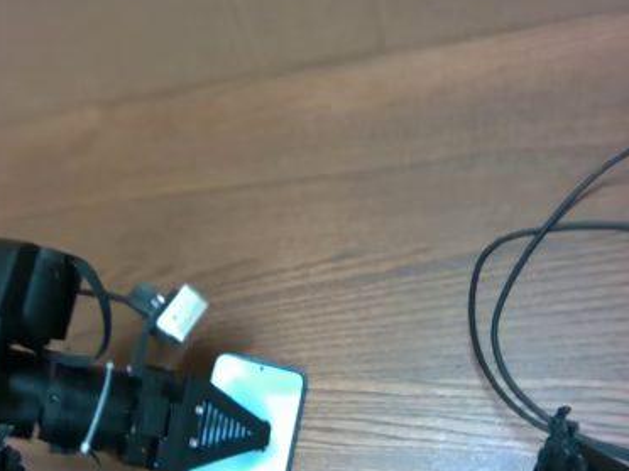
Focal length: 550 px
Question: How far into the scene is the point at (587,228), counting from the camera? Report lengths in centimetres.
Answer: 46.6

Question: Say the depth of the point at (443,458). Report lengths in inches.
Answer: 15.9

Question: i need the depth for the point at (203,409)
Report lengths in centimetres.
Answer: 36.5

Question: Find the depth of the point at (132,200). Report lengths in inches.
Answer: 24.3

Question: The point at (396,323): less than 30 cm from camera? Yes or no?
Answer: No.

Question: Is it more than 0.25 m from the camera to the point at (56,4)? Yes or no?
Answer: Yes.

